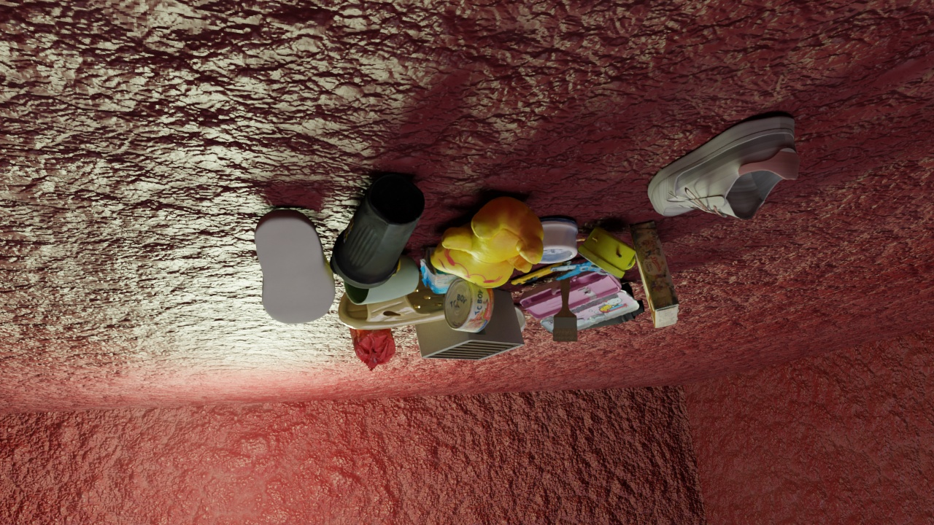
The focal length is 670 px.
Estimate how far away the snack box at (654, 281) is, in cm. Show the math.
Edges: (641, 222), (669, 325)
True size parallel to the image plane ≈ 17.7 cm
Apparent size = √((669 − 641)² + (325 − 222)²) = 107 px
Depth = focal length × true size / apparent size = 670 × 17.7 / 107 = 110.8 cm
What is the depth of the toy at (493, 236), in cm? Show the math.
Edges: (441, 271), (532, 210)
True size parallel to the image plane ≈ 15.8 cm
Apparent size = √((532 − 441)² + (271 − 210)²) = 110 px
Depth = focal length × true size / apparent size = 670 × 15.8 / 110 = 96.2 cm
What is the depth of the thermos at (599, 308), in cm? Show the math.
Edges: (548, 331), (633, 293)
True size parallel to the image plane ≈ 19.9 cm
Apparent size = √((633 − 548)² + (331 − 293)²) = 93 px
Depth = focal length × true size / apparent size = 670 × 19.9 / 93 = 143.4 cm
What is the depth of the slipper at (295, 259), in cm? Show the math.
Edges: (287, 209), (300, 323)
True size parallel to the image plane ≈ 17.1 cm
Apparent size = √((300 − 287)² + (323 − 209)²) = 115 px
Depth = focal length × true size / apparent size = 670 × 17.1 / 115 = 99.6 cm
